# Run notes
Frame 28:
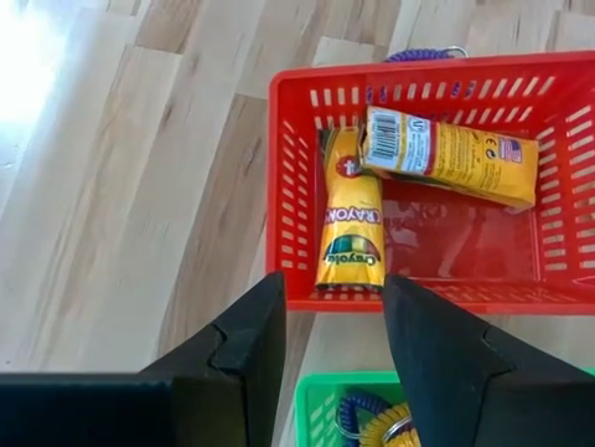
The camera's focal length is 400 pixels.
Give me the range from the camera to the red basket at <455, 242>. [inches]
8.7 inches
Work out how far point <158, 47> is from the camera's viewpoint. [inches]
10.7 inches
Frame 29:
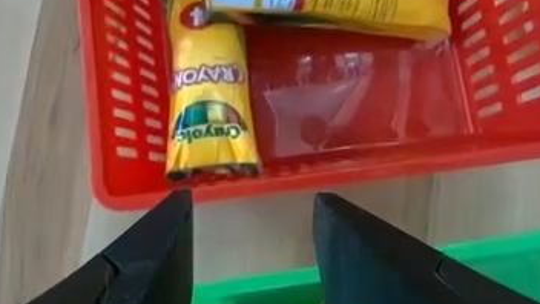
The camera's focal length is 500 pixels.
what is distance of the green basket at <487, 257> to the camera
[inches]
5.9 inches
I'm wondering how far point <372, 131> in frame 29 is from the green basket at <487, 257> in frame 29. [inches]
2.9 inches
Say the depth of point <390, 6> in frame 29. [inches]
7.6 inches
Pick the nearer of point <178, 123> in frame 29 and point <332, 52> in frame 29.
point <178, 123> in frame 29
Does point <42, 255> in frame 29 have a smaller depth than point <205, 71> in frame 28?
yes
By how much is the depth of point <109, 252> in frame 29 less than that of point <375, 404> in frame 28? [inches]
5.0 inches
